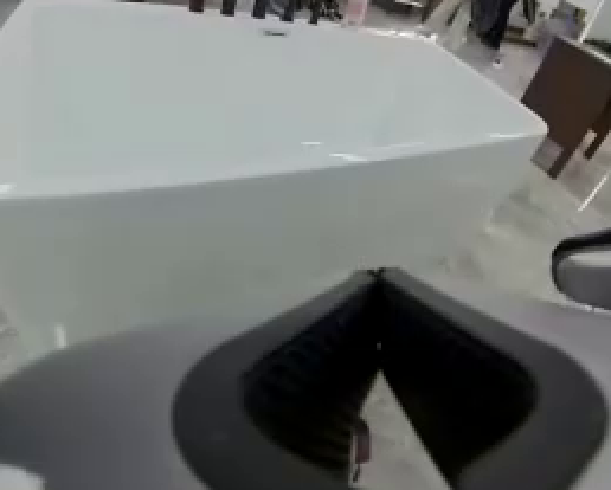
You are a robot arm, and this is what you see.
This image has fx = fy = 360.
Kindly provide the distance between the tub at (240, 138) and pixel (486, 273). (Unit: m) 1.014
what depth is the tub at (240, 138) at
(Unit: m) 1.190
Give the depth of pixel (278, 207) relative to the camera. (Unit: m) 0.617
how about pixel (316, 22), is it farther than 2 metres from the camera no
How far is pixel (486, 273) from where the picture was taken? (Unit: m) 1.275
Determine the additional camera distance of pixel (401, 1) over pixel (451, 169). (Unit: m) 2.881
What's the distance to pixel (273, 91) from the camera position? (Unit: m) 1.114
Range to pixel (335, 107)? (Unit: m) 1.277
